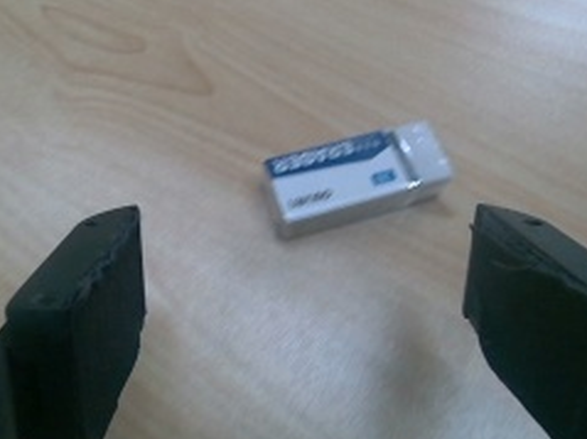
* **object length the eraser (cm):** 4
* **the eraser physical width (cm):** 2
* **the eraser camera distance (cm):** 13
